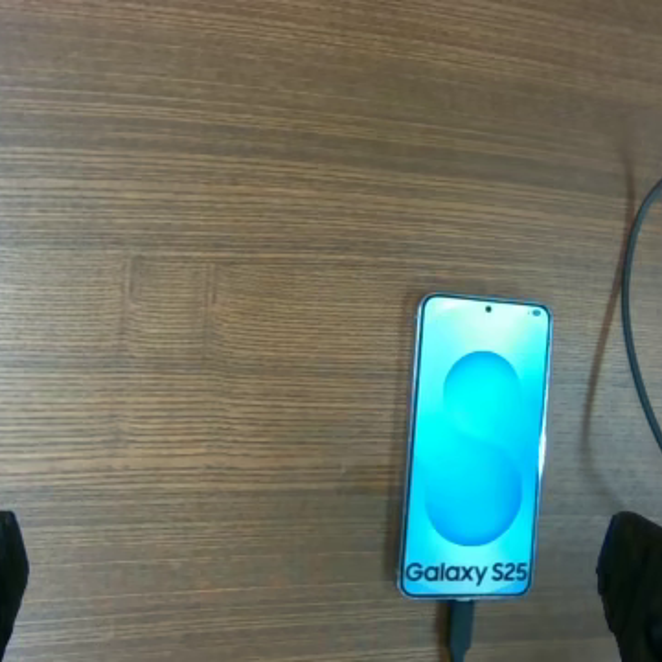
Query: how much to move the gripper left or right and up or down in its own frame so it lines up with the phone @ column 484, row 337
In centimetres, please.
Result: right 8cm; down 6cm
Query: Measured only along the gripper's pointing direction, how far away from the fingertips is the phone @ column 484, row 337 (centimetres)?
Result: ~19cm
